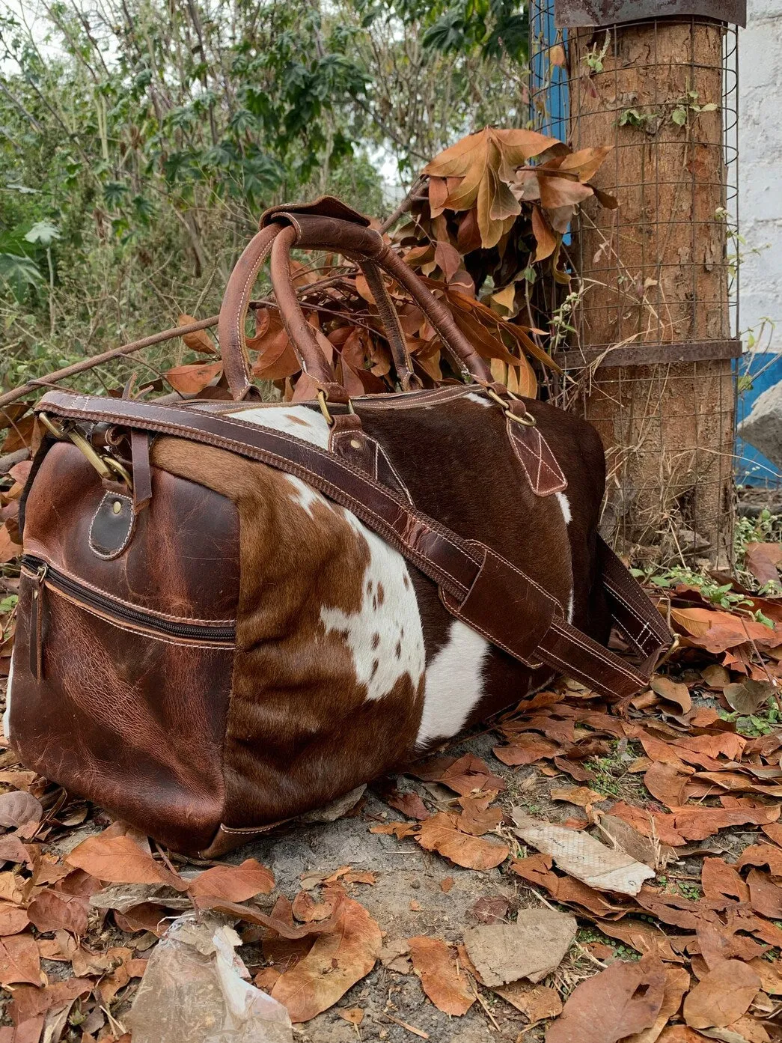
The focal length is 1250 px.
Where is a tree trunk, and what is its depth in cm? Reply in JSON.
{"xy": [657, 281], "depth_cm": 150.5}
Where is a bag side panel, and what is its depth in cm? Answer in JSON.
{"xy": [119, 670], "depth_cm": 87.8}
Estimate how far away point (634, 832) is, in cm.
98.6
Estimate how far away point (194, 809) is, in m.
0.870
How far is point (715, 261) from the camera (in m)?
1.540
